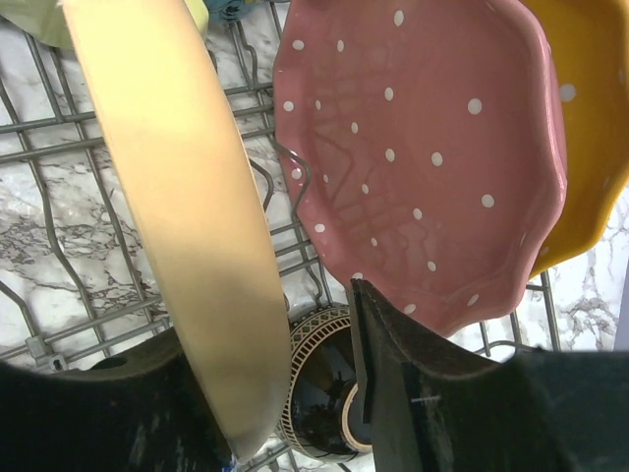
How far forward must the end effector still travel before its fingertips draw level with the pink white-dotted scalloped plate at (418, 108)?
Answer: approximately 8.0 centimeters
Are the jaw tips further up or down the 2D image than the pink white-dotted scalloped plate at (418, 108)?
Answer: down
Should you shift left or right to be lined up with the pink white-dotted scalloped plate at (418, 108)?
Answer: right
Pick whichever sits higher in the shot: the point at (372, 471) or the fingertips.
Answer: the fingertips
